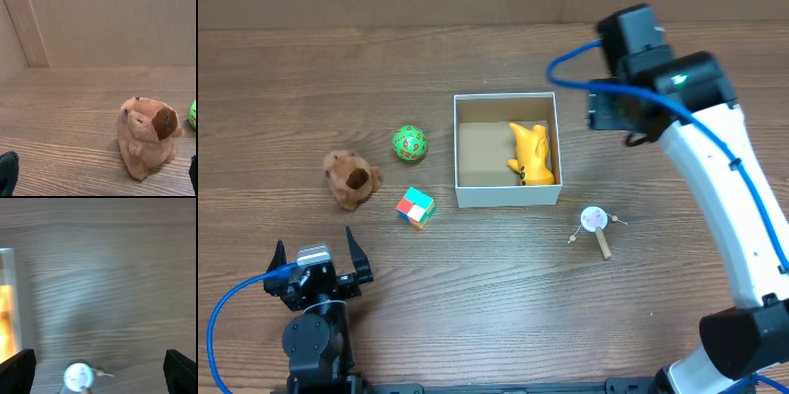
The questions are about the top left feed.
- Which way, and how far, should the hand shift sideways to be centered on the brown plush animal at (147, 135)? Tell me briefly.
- Roughly 0.051 m right.
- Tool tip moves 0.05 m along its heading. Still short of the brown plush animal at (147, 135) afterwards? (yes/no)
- Yes
